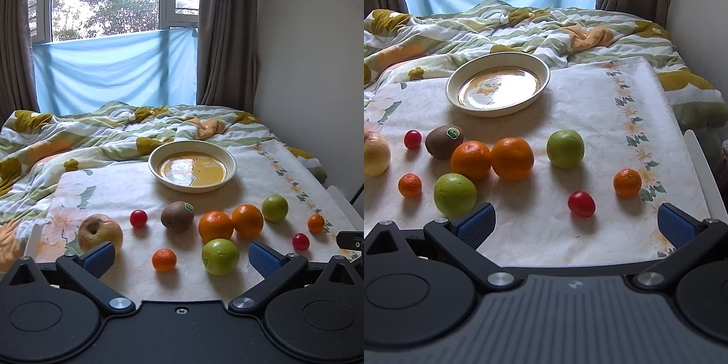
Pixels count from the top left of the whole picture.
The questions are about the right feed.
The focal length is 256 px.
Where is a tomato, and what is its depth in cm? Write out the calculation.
Location: (580, 204)
Endpoints: (575, 191), (588, 217)
Size in pixels = √((588 − 575)² + (217 − 191)²) = 29 px
Physical size ≈ 3.5 cm
Depth = focal length × physical size ÷ size in pixels = 256 × 3.5 ÷ 29 = 30.9 cm
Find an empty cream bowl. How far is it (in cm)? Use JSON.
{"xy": [498, 88], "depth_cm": 46.0}
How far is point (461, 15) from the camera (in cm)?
115.6
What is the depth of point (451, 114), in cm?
41.6
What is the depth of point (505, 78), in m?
0.480
